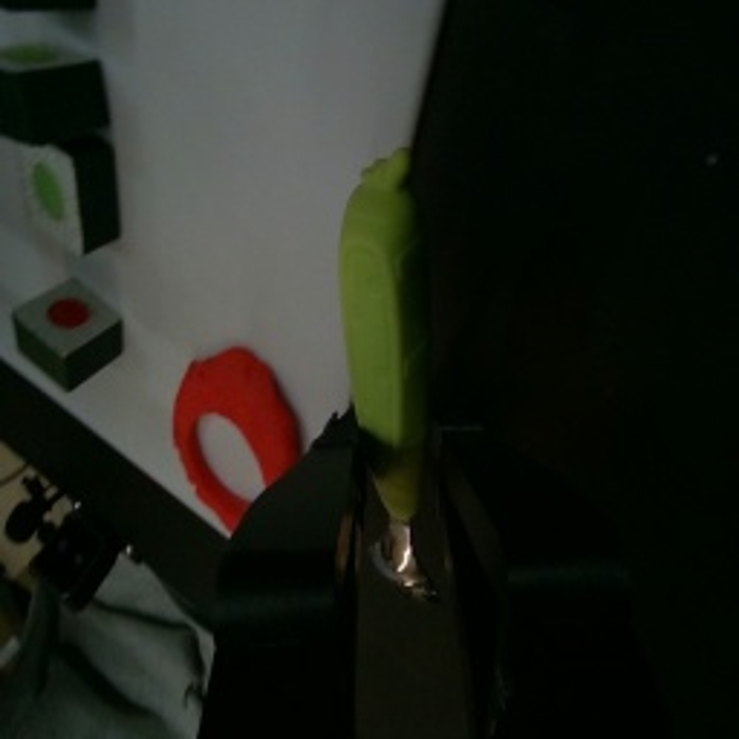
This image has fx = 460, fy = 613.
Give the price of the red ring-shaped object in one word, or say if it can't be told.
Unknown
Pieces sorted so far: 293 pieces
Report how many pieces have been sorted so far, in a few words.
293 pieces
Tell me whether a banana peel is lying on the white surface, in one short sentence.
No, there is no banana peel on the white surface.
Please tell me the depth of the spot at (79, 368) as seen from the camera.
23.3 cm
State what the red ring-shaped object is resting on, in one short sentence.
The red ring-shaped object is resting on the white surface.
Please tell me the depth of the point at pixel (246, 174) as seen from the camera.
17.5 cm
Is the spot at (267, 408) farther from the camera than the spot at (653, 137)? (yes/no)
yes
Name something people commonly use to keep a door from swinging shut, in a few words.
A door stop
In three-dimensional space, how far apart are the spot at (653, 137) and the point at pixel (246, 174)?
13.5 cm
